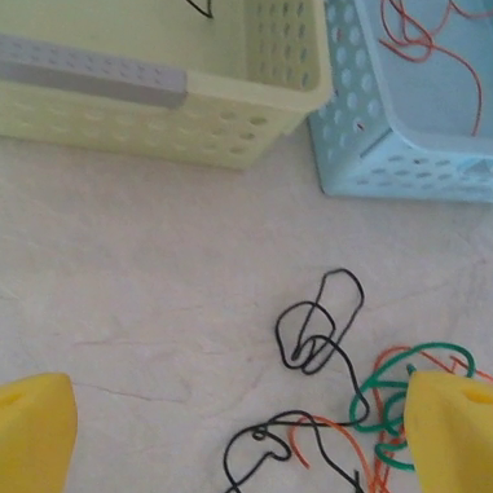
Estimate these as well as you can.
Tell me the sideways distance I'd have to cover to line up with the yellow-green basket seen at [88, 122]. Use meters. 0.068 meters to the left
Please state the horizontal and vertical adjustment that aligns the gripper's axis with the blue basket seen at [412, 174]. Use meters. 0.095 meters to the right; 0.031 meters down
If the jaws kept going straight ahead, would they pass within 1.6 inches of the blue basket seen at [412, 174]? no
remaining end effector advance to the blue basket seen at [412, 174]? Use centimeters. approximately 18.5 centimeters
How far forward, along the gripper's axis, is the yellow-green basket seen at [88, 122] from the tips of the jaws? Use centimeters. approximately 16.0 centimeters
